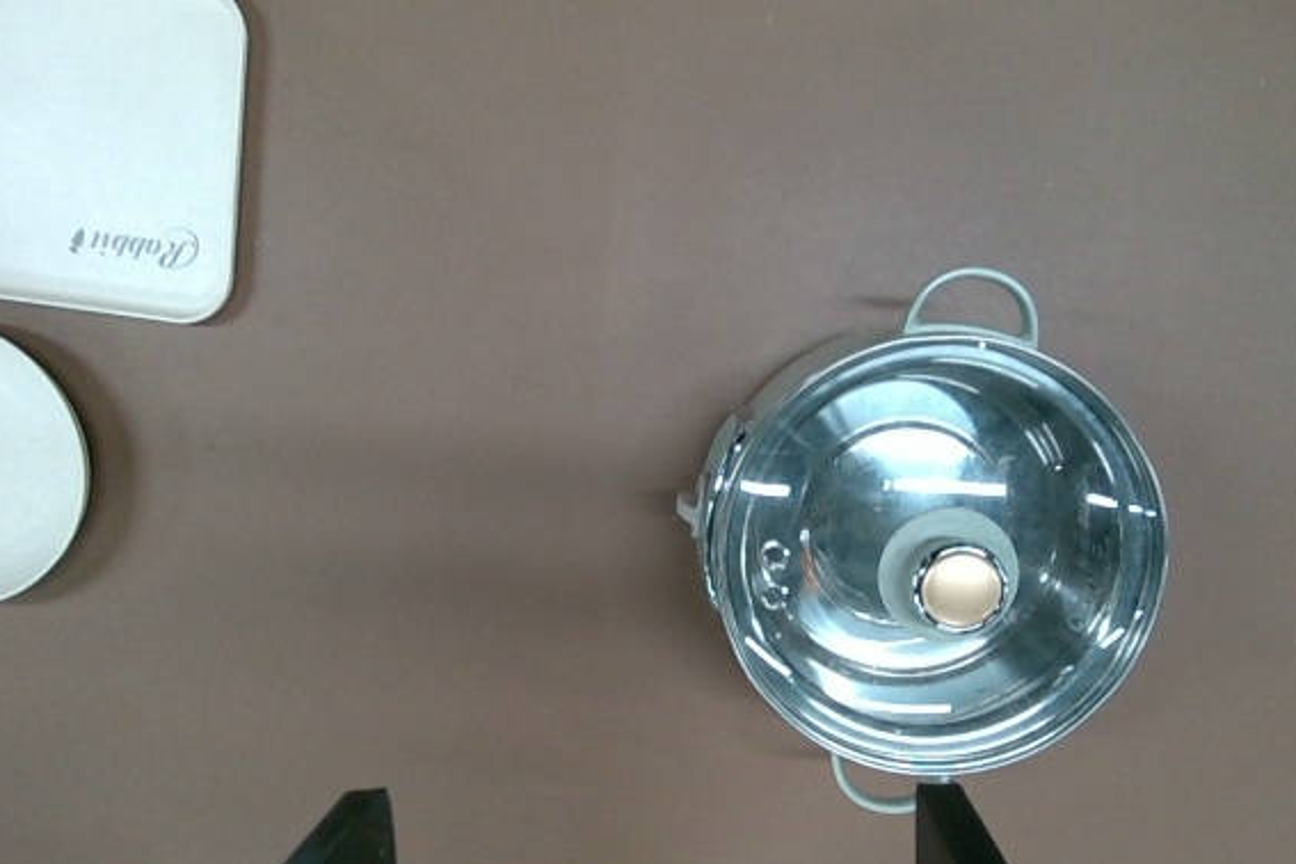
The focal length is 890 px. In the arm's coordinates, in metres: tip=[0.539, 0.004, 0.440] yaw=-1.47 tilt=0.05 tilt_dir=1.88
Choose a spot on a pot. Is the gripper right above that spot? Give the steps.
Pot: pixel (924, 520)
Going straight down, the gripper lands at: (718, 515)
Error right in the image ≈ 0.104 m
Error up in the image ≈ 0.003 m
Image right, in the arm's axes = (cos(yaw), sin(yaw)) = (cos(-1.47), sin(-1.47)) = (0.101, -0.995)
Image up, in the arm's axes = (-sin(yaw), cos(yaw)) = (0.995, 0.101)
Move = error right × image right + error up × image up = 0.104 × (0.101, -0.995) + 0.003 × (0.995, 0.101) = (0.013, -0.103) m
Target = tip + move = (0.539, 0.004) + (0.013, -0.103) = (0.552, -0.099) m
Distance to move = √(0.013² + (-0.103)²) = 0.104 m
Lined up (within 0.02 m)? 0.104 ≥ 0.02, so no
